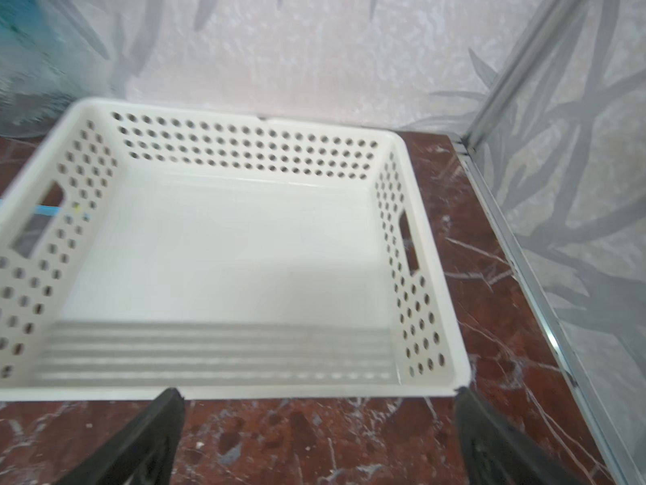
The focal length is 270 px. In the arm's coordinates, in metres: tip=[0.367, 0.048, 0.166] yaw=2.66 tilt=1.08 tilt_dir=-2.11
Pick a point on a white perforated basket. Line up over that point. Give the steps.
White perforated basket: at (213, 273)
Where the gripper would land: (295, 429)
Offset right in the picture ≈ -0.092 m
Offset up in the picture ≈ 0.124 m
Picture right, in the arm's axes = (cos(yaw), sin(yaw)) = (cos(2.66), sin(2.66)) = (-0.886, 0.463)
Picture up, in the arm's axes = (-sin(yaw), cos(yaw)) = (-0.463, -0.886)
Move = offset right · picture right + offset up · picture up = -0.092 · (-0.886, 0.463) + 0.124 · (-0.463, -0.886) = (0.024, -0.152) m
Goal = tip + move = (0.367, 0.048) + (0.024, -0.152) = (0.391, -0.104) m
Distance to move = √(0.024² + (-0.152)²) = 0.154 m
Lined up already (within 0.02 m)? 0.154 ≥ 0.02, so no
